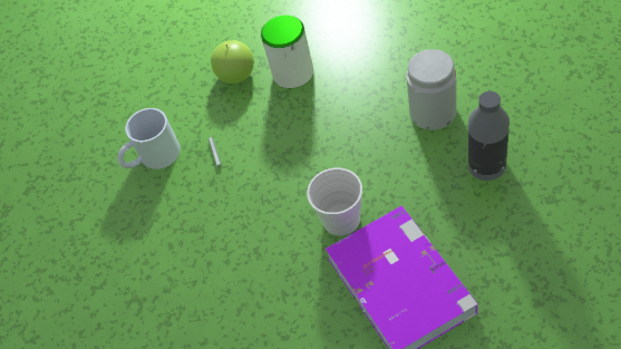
<question>Could you estimate how far pixel (340, 270) is from the camera?</question>
<answer>About 1.19 meters.</answer>
<question>Could you estimate how far the book at (401, 282) is from the camera?</question>
<answer>About 1.17 meters.</answer>
<question>Could you estimate how far the bottle at (487, 137) is from the camera?</question>
<answer>About 1.19 meters.</answer>
<question>Could you estimate how far the jar at (432, 89) is from the camera?</question>
<answer>About 1.27 meters.</answer>
